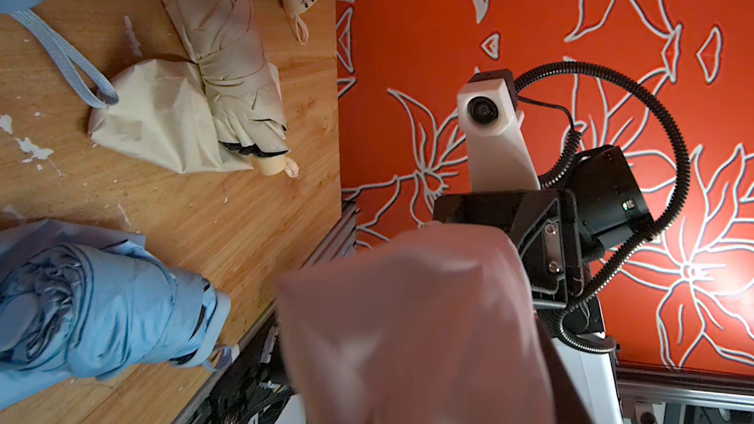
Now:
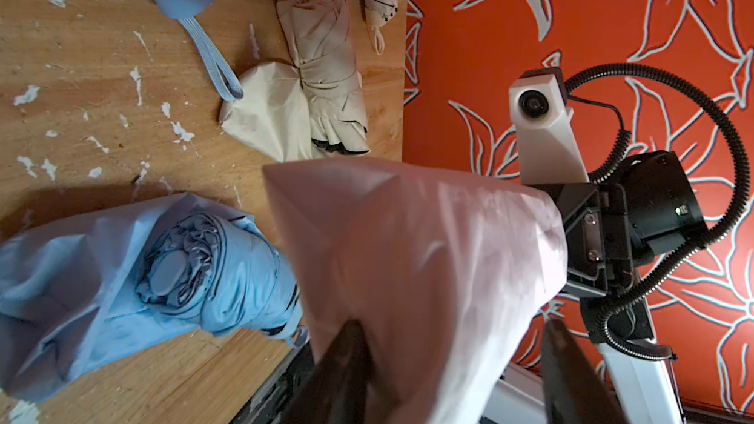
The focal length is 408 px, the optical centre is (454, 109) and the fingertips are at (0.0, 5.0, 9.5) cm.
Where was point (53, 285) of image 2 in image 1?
out of view
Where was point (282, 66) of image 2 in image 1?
[167, 64]
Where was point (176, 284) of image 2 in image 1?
[24, 335]
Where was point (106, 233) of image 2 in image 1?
out of view
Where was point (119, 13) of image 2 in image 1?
out of view
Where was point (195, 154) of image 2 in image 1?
[56, 173]
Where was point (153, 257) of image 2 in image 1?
out of view
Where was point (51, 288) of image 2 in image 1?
out of view
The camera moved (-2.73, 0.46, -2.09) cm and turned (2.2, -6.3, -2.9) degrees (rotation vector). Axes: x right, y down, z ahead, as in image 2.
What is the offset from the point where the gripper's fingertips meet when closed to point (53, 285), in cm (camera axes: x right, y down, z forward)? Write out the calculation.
Same point in image 1: out of view, so can't triangulate
Depth by eye ~ 18.5 cm
Right of the camera ~ -18.3 cm
Down from the camera ~ 7.5 cm
From the fingertips = (right, down, depth) - fingertips = (-18.3, 7.5, 18.5) - (0.0, 5.0, 9.5) = (-18.3, 2.5, 9.0) cm
Would the fingertips close on that exact spot? no
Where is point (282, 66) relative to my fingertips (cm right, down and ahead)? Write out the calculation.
Same point in image 1: (167, 64)
Lens distortion: small
Corrected for the turn = (167, 64) rotated by (-2.2, 6.3, 2.9) degrees = (232, 70)
Disparity in x = 232 - 282 = -50 px
Pixels from centre = 232 - 454 = -222 px
Depth = (focal length * move right - pixels from centre * move ahead) / disparity = (408 * (-2.73) - (-222) * (-2.09)) / (-50) = (-1113.84 - 463.98) / (-50) = -1577.82 / (-50) = 31.6 cm
Right of the camera ~ -13.4 cm
Down from the camera ~ -3.0 cm
From the fingertips = (right, down, depth) - fingertips = (-13.4, -3.0, 31.6) - (0.0, 5.0, 9.5) = (-13.4, -8.0, 22.1) cm
Would the fingertips close on that exact spot? no
